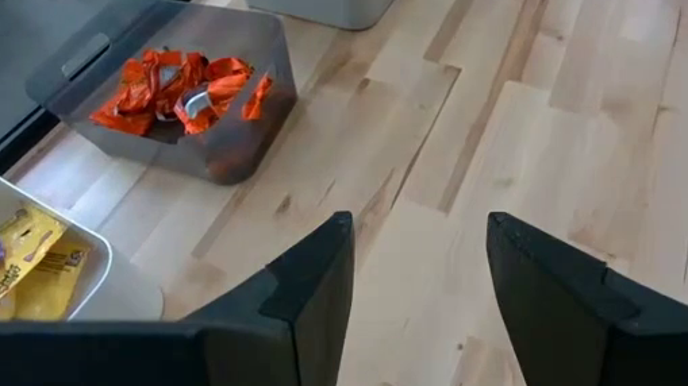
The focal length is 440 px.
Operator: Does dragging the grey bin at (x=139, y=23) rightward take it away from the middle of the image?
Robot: No
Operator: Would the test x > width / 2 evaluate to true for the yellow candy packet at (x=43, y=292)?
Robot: No
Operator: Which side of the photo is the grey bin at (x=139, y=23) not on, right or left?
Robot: Right
